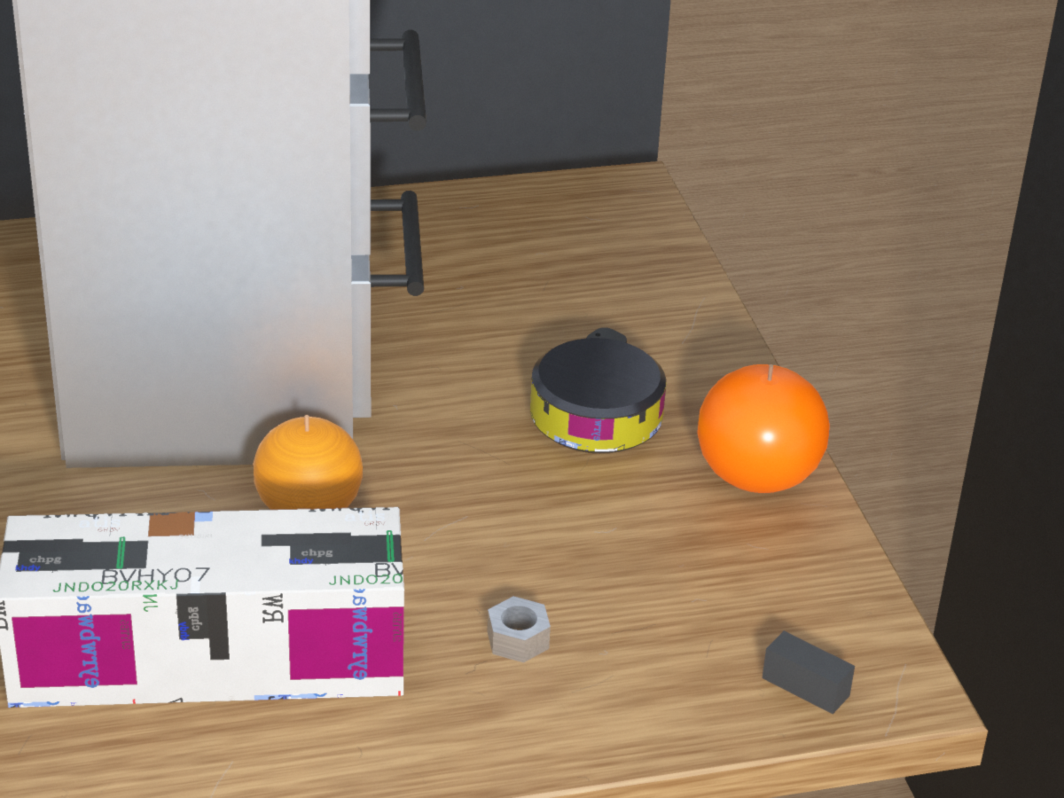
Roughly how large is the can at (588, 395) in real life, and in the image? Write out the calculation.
Real span ≈ 8.3 cm
Opposite edges: (531, 392), (664, 399)
Apparent span = √((664 − 531)² + (399 − 392)²) = 133 px
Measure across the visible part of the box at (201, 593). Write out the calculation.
Real span ≈ 10.1 cm
Opposite edges: (199, 511), (204, 700)
Apparent span = √((204 − 199)² + (700 − 511)²) = 189 px
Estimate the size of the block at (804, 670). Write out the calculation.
Real span ≈ 5.1 cm
Opposite edges: (766, 651), (850, 693)
Apparent span = √((850 − 766)² + (693 − 651)²) = 94 px
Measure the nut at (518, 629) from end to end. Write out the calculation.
Real span ≈ 3.4 cm
Opposite edges: (488, 628), (549, 630)
Apparent span = √((549 − 488)² + (630 − 628)²) = 61 px
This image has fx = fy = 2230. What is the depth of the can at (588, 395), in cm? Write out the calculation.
Depth = focal length × real span ÷ apparent span = 2230 × 8.3 ÷ 133 = 139.2 cm
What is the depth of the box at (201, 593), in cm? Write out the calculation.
Depth = focal length × real span ÷ apparent span = 2230 × 10.1 ÷ 189 = 119.2 cm
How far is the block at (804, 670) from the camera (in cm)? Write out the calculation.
Depth = focal length × real span ÷ apparent span = 2230 × 5.1 ÷ 94 = 121.0 cm
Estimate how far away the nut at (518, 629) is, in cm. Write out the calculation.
Depth = focal length × real span ÷ apparent span = 2230 × 3.4 ÷ 61 = 124.3 cm
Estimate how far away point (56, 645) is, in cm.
116.8
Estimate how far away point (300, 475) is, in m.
1.288
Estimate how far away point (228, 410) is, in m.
1.345
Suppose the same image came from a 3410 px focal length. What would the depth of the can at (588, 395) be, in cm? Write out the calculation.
Depth = focal length × real span ÷ apparent span = 3410 × 8.3 ÷ 133 = 212.8 cm
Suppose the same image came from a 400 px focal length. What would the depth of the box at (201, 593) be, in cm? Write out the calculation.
Depth = focal length × real span ÷ apparent span = 400 × 10.1 ÷ 189 = 21.4 cm
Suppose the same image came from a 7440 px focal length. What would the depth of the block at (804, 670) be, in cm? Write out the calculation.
Depth = focal length × real span ÷ apparent span = 7440 × 5.1 ÷ 94 = 403.7 cm
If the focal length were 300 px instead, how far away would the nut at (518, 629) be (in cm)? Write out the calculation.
Depth = focal length × real span ÷ apparent span = 300 × 3.4 ÷ 61 = 16.7 cm
